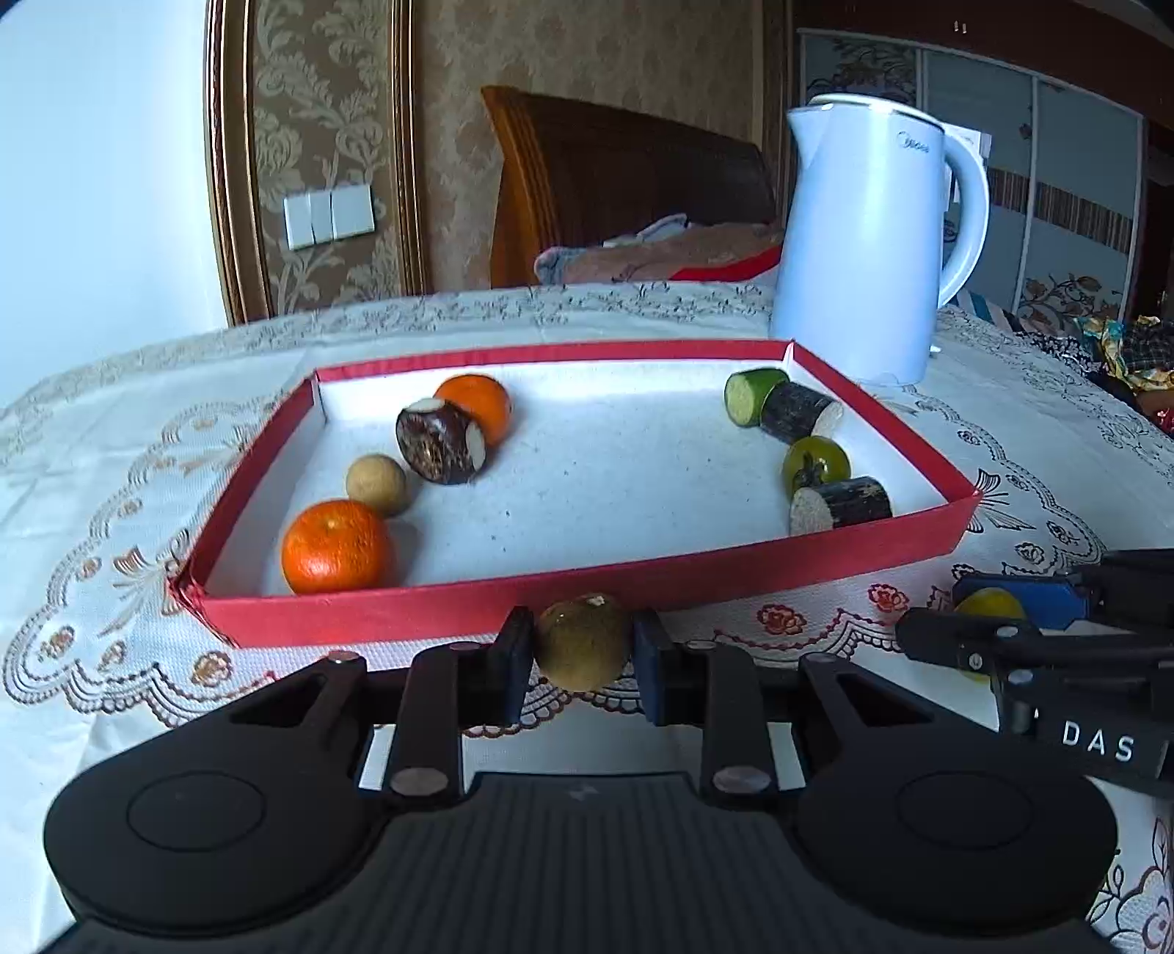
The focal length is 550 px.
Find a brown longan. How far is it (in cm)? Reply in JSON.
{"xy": [584, 643], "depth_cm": 13.6}
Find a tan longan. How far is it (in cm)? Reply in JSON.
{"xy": [376, 483], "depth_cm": 22.3}
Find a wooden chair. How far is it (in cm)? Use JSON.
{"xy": [624, 177], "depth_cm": 134.3}
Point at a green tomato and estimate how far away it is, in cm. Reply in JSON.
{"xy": [817, 463], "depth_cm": 22.3}
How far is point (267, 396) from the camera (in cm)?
35.6
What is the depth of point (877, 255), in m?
0.351
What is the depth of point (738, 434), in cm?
30.0
